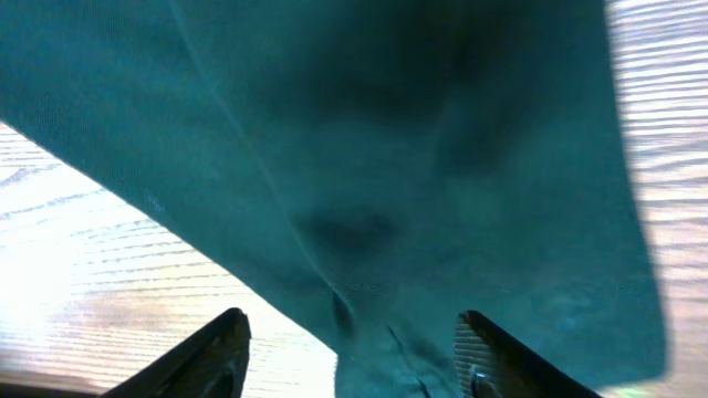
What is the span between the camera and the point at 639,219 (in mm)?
141

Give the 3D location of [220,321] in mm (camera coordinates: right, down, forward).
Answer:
(-30, 28, 82)

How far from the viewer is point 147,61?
146mm

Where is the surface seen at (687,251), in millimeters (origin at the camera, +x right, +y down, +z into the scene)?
(136, 22, 143)

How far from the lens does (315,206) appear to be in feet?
0.538

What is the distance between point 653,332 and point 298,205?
0.176m

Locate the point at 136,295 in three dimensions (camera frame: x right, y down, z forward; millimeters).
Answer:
(-134, 61, 222)

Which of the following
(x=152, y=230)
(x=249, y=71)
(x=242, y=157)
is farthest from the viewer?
(x=152, y=230)

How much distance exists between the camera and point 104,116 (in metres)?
0.164

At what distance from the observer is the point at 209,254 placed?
7.59 inches

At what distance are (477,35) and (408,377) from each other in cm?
18.7

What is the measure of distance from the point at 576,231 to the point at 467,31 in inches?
3.71

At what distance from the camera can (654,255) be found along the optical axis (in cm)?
14.7

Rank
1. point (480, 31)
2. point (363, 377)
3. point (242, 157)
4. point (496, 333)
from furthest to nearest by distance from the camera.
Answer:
point (363, 377), point (242, 157), point (480, 31), point (496, 333)

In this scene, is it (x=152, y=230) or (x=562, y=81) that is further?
(x=152, y=230)

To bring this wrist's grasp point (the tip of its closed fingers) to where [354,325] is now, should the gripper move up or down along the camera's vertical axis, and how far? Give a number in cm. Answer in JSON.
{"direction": "down", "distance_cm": 3.7}

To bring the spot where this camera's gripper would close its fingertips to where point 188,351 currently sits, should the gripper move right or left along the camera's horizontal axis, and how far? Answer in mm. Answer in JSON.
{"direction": "left", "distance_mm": 31}

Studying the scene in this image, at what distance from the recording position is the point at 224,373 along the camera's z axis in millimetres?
80

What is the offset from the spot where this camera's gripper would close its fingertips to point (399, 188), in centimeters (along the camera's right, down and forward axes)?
(2.1, -3.9, 6.1)

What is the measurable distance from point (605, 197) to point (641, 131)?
27 mm

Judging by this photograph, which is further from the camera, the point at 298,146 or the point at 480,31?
the point at 298,146

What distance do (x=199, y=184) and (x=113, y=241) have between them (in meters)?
0.075

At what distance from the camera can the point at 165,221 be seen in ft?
0.614

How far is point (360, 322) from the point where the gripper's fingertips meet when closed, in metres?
0.109

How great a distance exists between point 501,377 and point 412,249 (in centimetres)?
10.4

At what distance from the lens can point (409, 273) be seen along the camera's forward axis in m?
0.179

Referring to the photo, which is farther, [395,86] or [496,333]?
[395,86]
